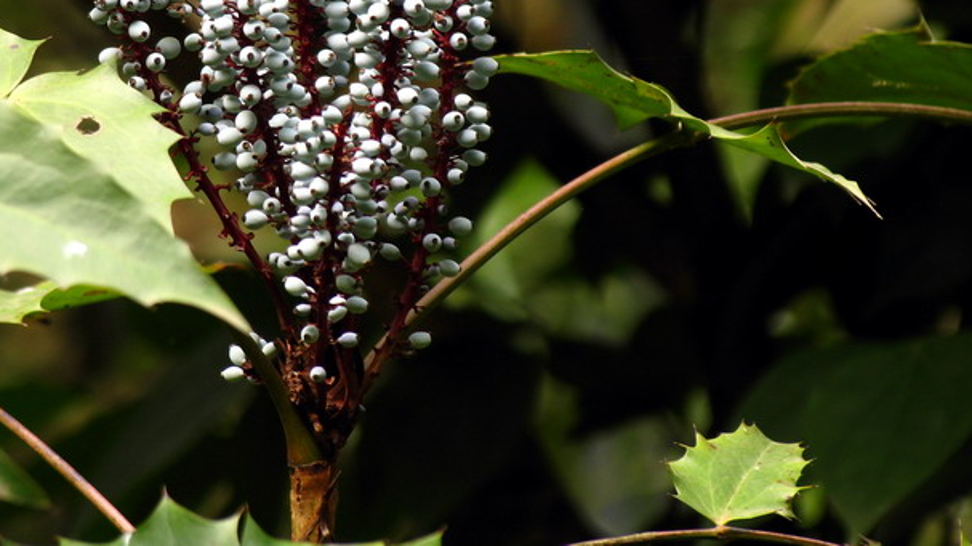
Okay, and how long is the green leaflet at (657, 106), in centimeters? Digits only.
13.5
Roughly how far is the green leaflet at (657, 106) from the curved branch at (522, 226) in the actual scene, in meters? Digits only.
0.063
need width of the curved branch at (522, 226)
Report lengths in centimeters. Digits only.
0.5
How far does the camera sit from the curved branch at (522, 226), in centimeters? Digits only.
62.5
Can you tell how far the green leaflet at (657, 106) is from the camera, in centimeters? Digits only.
64.3
